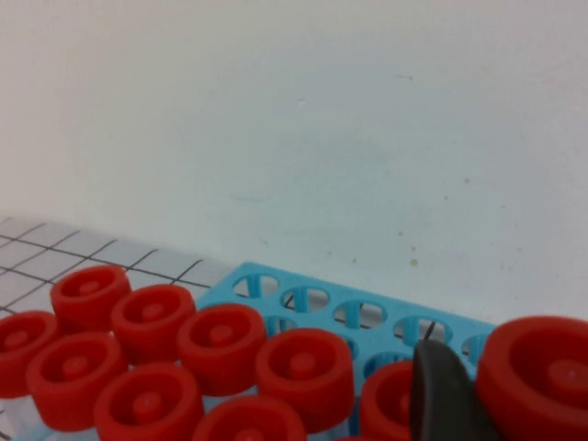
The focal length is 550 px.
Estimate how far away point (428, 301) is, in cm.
38.0
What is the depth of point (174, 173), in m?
0.45
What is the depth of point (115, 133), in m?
0.47
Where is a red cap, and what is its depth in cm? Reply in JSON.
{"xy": [221, 339], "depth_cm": 18.8}
